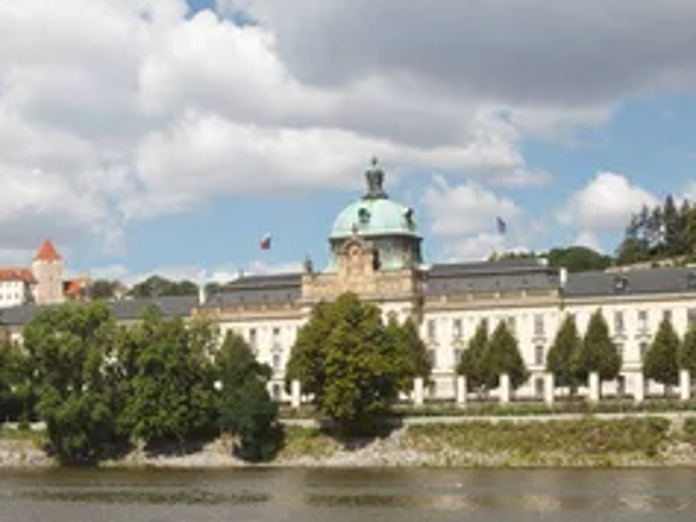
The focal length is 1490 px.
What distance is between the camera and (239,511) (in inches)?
2491

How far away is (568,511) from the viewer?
2412 inches

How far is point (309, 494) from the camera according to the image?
75.8 m

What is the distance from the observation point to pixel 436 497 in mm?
72129

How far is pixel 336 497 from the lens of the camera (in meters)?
73.4

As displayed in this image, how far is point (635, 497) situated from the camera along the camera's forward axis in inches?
2758

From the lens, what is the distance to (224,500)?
71319 mm

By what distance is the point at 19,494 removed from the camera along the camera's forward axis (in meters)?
77.4

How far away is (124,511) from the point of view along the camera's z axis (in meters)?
63.6
